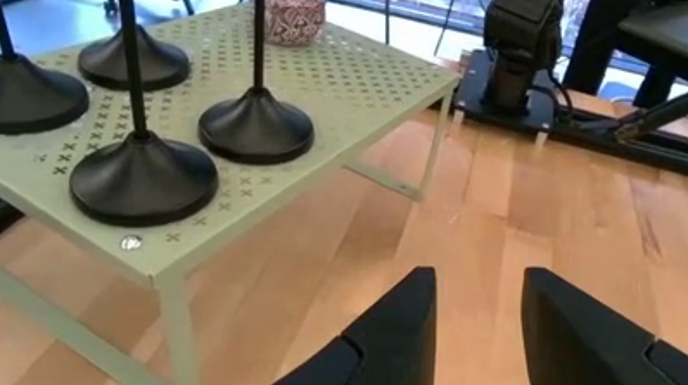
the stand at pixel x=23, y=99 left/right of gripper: left
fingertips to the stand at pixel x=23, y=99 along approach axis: 210mm
